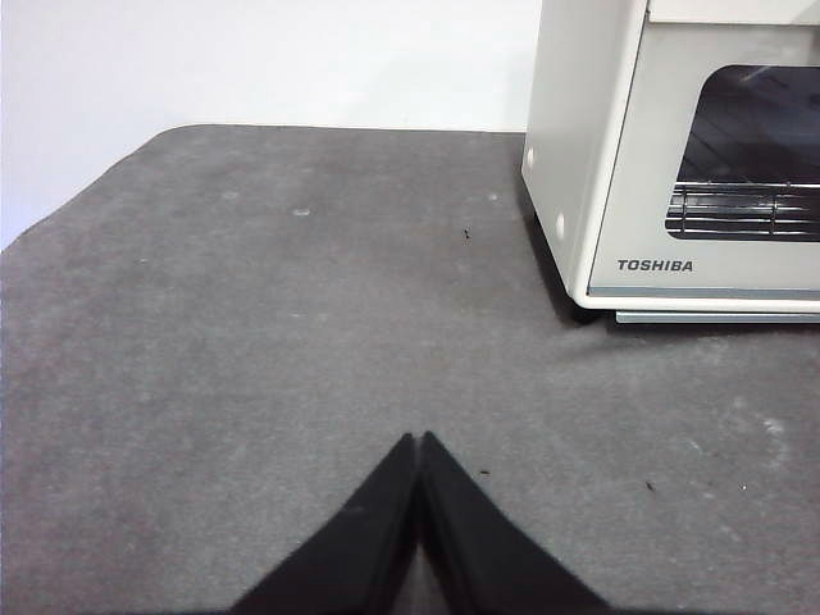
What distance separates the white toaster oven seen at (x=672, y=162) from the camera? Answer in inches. 11.5
